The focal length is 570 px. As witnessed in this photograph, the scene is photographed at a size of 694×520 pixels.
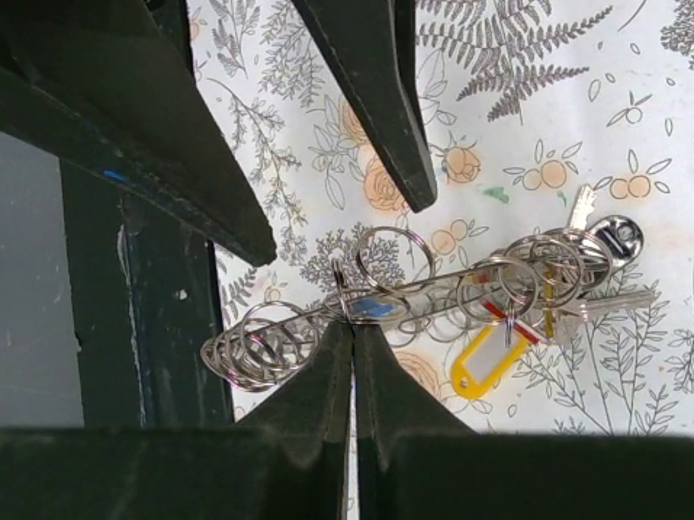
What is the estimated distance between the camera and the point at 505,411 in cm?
26.8

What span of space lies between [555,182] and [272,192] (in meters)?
0.154

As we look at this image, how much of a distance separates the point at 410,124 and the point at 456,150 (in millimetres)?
172

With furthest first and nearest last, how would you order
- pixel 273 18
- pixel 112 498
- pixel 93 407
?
pixel 93 407, pixel 273 18, pixel 112 498

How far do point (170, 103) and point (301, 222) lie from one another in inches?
7.44

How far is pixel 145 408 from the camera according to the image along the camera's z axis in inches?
14.38

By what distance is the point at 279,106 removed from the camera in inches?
12.85

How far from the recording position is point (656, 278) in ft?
0.791

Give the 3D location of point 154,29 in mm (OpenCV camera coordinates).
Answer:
(-46, -55, 137)

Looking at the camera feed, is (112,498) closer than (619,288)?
Yes

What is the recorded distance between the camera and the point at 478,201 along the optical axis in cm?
27.5

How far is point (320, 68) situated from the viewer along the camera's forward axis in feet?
1.035

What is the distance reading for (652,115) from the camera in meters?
0.243

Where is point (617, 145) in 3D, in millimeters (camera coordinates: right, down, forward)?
(120, -51, 249)

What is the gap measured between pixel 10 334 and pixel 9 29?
15.62 inches

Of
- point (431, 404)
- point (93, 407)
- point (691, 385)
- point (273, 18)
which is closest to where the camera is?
point (431, 404)

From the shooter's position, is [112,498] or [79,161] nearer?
[112,498]

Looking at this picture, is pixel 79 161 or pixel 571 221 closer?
pixel 79 161

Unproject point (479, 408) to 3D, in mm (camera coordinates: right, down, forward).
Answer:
(64, 72, 273)

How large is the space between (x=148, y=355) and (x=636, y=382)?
0.281m

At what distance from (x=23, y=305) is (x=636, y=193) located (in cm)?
40.8

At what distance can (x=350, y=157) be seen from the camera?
306 mm

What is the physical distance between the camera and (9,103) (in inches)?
3.94
